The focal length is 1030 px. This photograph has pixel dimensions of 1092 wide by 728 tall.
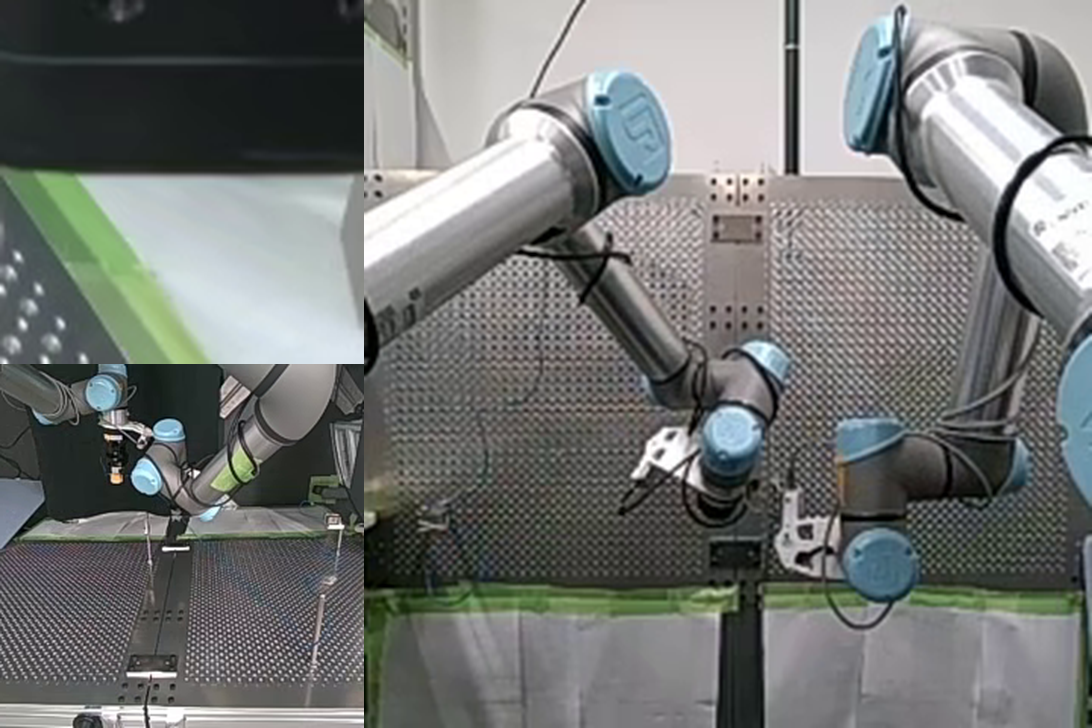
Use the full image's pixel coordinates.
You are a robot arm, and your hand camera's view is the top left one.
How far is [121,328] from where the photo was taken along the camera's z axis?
0.443 meters

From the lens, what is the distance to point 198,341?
1.539 ft

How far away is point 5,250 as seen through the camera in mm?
443

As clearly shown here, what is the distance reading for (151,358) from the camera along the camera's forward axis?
43.7 centimetres

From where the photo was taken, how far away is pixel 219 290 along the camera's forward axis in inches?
20.48

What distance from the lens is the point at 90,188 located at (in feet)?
1.747

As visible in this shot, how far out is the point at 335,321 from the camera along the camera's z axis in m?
0.565

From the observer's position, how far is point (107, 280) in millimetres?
467

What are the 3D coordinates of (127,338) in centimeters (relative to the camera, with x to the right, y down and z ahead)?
(-2.3, 6.7, 44.0)

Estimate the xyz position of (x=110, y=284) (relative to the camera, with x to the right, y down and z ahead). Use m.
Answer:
(-0.032, 0.046, 0.466)

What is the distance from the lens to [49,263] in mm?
454

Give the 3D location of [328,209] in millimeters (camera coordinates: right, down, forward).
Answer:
(98, 19, 709)
